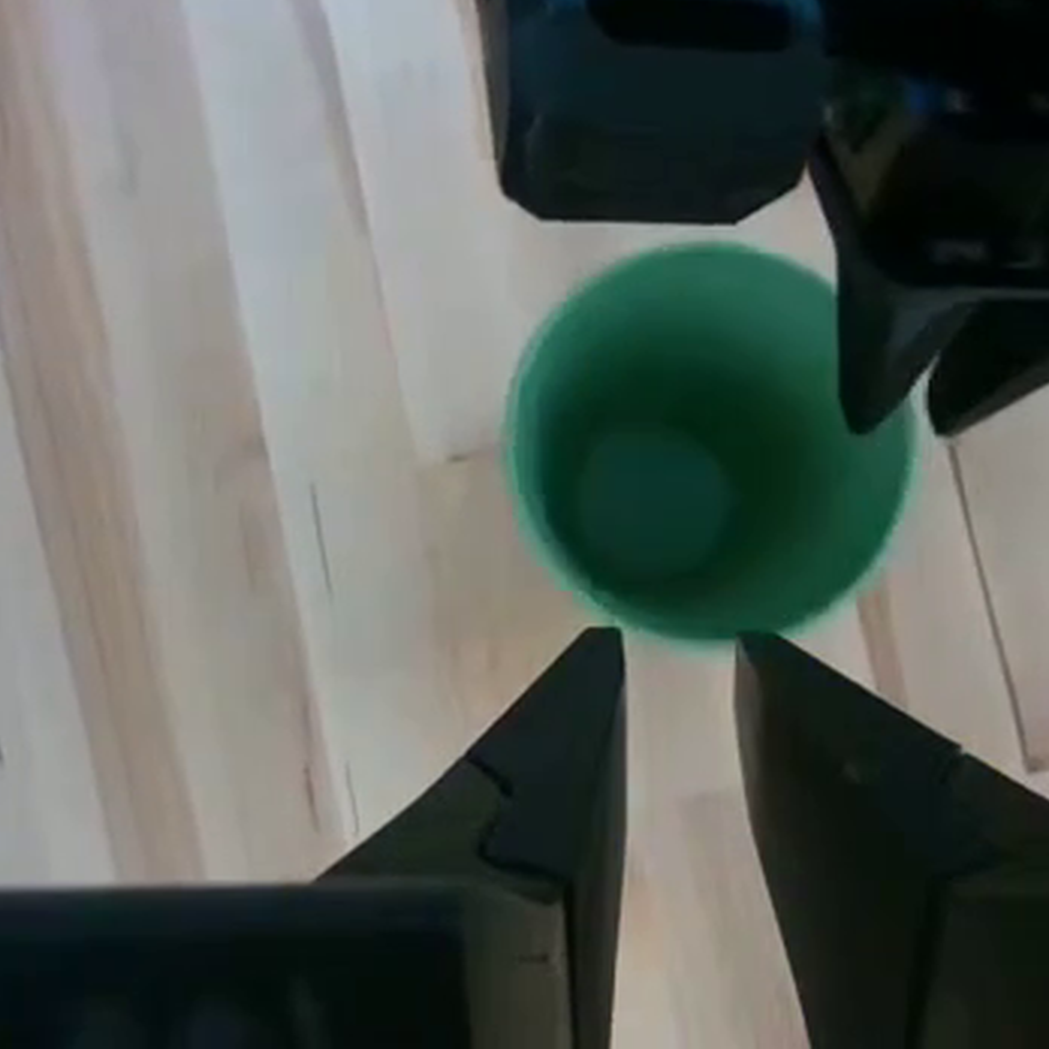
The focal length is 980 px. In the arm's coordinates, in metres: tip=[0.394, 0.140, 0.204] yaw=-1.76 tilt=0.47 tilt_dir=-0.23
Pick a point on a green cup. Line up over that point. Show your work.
Green cup: at (706, 495)
Where the gripper would land: (628, 630)
Offset right in the image ~ 0.027 m
Offset up in the image ~ 0.045 m
Image right, in the arm's axes = (cos(yaw), sin(yaw)) = (cos(-1.76), sin(-1.76)) = (-0.188, -0.982)
Image up, in the arm's axes = (-sin(yaw), cos(yaw)) = (0.982, -0.188)
Move = offset right * image right + offset up * image up = 0.027 * (-0.188, -0.982) + 0.045 * (0.982, -0.188) = (0.039, -0.035) m
Target = tip + move = (0.394, 0.140) + (0.039, -0.035) = (0.433, 0.105) m
Length of the move = sqrt(0.039**2 + (-0.035)**2) = 0.052 m
Lined up to begin with (within 0.02 m)? 0.052 >= 0.02, so no
